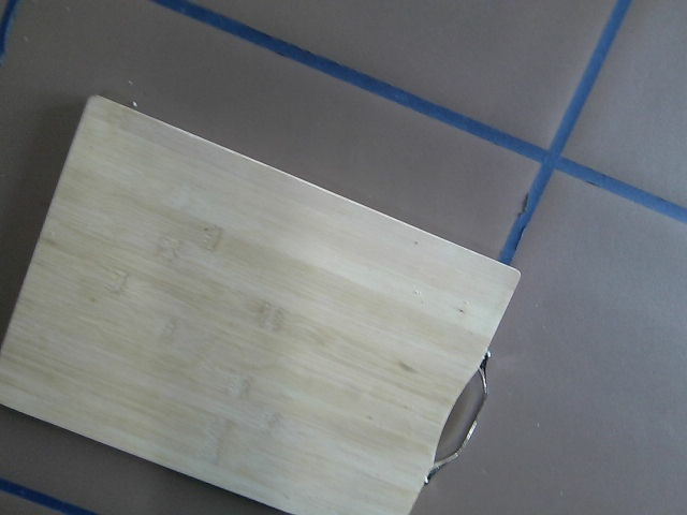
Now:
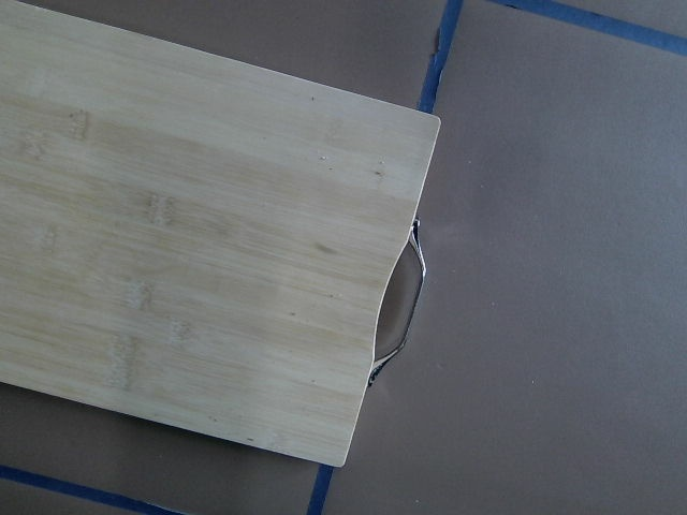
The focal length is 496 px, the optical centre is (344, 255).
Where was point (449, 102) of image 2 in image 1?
[526, 255]
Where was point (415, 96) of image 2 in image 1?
[500, 245]
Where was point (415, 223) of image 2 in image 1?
[486, 355]
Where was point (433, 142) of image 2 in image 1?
[511, 291]
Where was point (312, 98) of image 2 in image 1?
[415, 240]
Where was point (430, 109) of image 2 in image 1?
[511, 259]
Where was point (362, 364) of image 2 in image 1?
[422, 466]
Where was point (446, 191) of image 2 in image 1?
[513, 328]
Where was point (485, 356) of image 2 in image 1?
[525, 468]
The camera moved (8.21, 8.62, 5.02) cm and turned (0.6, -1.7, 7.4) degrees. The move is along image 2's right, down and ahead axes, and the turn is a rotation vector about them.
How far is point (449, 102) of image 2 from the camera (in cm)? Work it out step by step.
Match in image 1: (526, 255)
Lens distortion: small
With the camera's turn undone = (526, 255) rotated by (-0.6, 1.7, -7.4) degrees = (542, 236)
Parallax in y = 236 - 102 = 134 px
Pixels from centre = 236 - 255 = -19 px
Depth = (focal length × move down - pixels from centre × move ahead) / parallax = (496 × 8.62 - (-19) × 5.02) / 134 = (4275.52 - (-95.38)) / 134 = 4370.9 / 134 = 32.6 cm
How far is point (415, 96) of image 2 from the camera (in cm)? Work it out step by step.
Match in image 1: (500, 245)
Lens distortion: small
With the camera's turn undone = (500, 245) rotated by (-0.6, 1.7, -7.4) degrees = (514, 229)
Parallax in y = 229 - 96 = 133 px
Pixels from centre = 229 - 255 = -26 px
Depth = (focal length × move down - pixels from centre × move ahead) / parallax = (496 × 8.62 - (-26) × 5.02) / 133 = (4275.52 - (-130.52)) / 133 = 4406.04 / 133 = 33.1 cm
